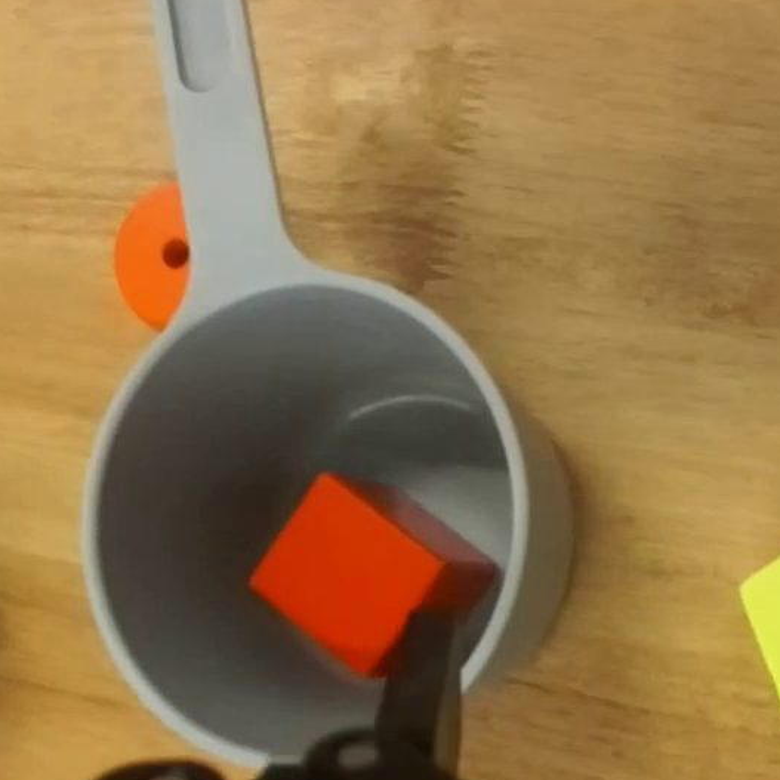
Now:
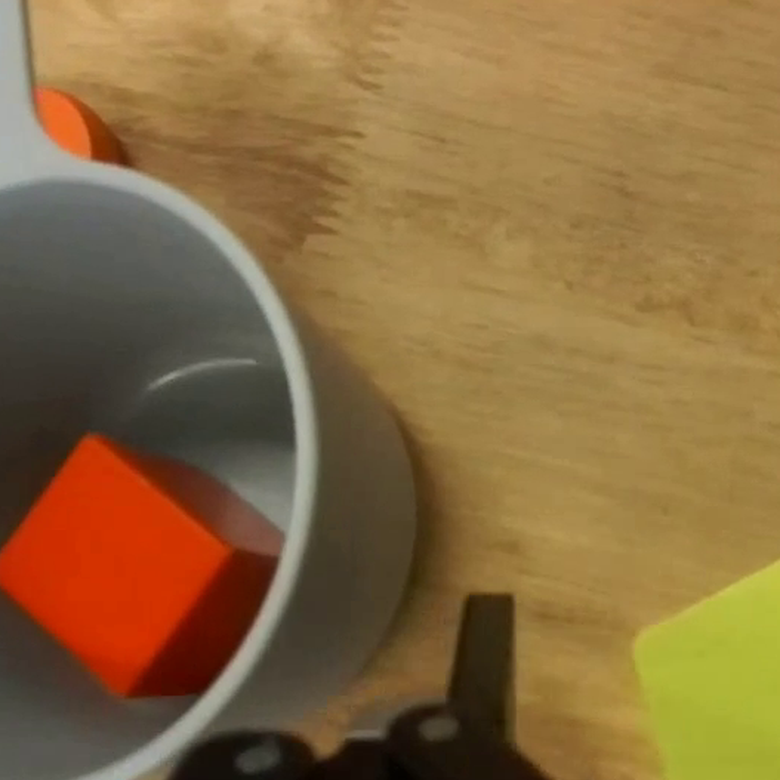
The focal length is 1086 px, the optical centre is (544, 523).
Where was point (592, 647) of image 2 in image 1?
[699, 594]
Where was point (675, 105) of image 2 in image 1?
[721, 144]
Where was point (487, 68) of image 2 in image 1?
[560, 127]
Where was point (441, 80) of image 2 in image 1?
[523, 141]
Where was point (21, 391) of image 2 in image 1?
[229, 438]
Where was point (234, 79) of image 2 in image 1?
[348, 156]
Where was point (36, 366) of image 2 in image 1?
[239, 417]
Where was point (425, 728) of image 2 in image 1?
on the gripper
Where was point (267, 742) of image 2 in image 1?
on the gripper
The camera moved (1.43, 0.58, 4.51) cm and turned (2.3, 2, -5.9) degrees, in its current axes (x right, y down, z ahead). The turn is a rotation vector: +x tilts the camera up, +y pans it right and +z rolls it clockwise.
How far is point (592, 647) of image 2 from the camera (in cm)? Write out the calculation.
Same point in image 1: (699, 594)
Lens distortion: small
Corrected for the turn = (699, 594) rotated by (-2.3, -2, 5.9) degrees = (651, 651)
Parallax in x = 651 - 592 = 59 px
Pixels from centre = 651 - 544 = 107 px
Depth = (focal length · move right - pixels from centre · move ahead) / parallax = (1086 · 1.43 - 107 · 4.51) / 59 = (1552.98 - 482.57) / 59 = 1070.41 / 59 = 18.1 cm
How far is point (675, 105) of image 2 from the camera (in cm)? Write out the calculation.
Same point in image 1: (721, 144)
Lens distortion: small
Corrected for the turn = (721, 144) rotated by (-2.3, -2, 5.9) degrees = (715, 212)
Parallax in y = 212 - 105 = 107 px
Pixels from centre = 212 - 523 = -311 px
Depth = (focal length · move down - pixels from centre · move ahead) / parallax = (1086 · 0.58 - (-311) · 4.51) / 107 = (629.88 - (-1402.61)) / 107 = 2032.49 / 107 = 19.0 cm
